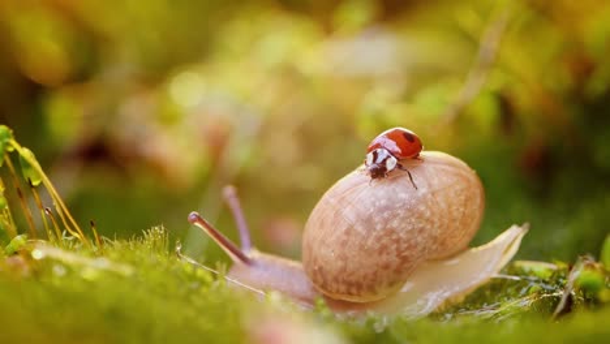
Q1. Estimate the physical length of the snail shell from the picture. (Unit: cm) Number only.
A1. 2.2

